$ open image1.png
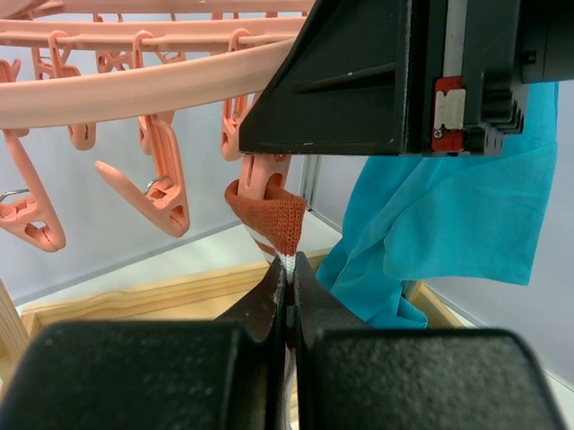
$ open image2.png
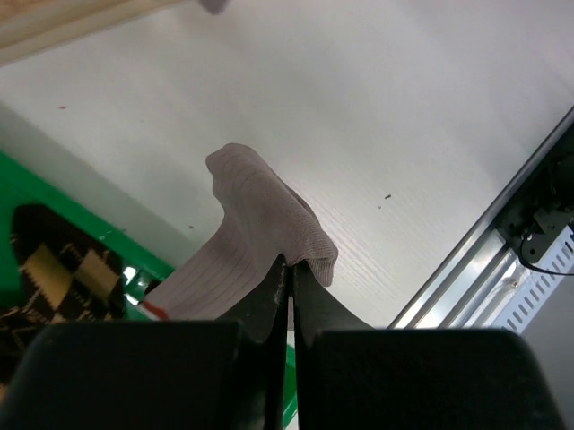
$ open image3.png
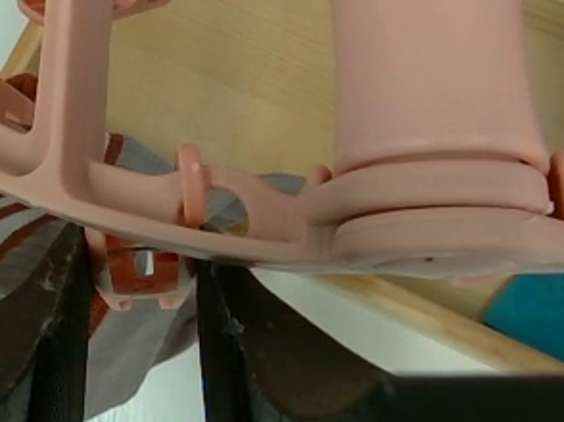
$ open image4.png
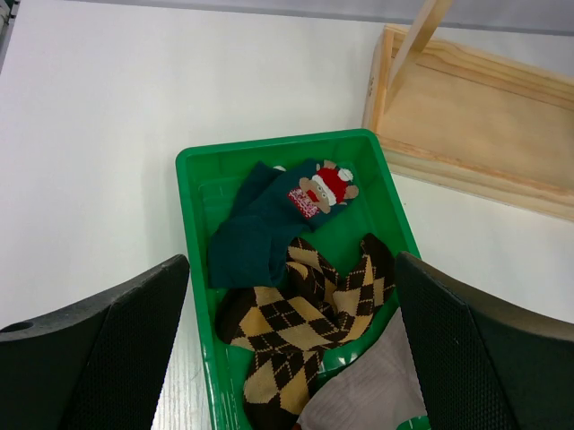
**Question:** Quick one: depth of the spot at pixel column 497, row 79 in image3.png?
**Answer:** About 11.5 centimeters

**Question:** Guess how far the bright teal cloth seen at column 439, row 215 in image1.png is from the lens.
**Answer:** About 34.1 centimeters

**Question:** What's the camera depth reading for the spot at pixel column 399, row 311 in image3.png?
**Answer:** About 47.9 centimeters

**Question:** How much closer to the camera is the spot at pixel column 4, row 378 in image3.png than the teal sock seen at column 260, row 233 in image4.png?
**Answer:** 29.0 centimeters

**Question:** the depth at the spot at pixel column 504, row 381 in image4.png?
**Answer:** About 7.1 centimeters

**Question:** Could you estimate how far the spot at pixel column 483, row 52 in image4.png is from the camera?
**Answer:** About 55.7 centimeters

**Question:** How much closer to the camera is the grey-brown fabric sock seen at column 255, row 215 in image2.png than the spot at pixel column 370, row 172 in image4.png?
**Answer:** 28.3 centimeters

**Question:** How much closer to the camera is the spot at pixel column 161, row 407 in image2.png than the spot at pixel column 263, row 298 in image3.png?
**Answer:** 7.6 centimeters

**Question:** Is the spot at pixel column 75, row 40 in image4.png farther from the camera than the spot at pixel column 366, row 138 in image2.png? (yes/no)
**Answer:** Yes

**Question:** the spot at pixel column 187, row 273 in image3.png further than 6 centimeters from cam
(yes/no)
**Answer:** Yes

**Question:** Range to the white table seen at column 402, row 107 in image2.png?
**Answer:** About 35.0 centimeters

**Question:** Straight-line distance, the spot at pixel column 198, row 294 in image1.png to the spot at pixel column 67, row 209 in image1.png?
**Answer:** About 24.0 centimeters

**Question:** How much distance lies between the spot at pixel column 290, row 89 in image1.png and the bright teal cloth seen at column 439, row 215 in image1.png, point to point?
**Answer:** About 26.1 centimeters

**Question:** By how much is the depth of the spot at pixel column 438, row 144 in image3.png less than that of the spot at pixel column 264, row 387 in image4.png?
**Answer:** 24.6 centimeters

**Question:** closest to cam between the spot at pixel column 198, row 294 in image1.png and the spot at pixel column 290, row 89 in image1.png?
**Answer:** The spot at pixel column 290, row 89 in image1.png

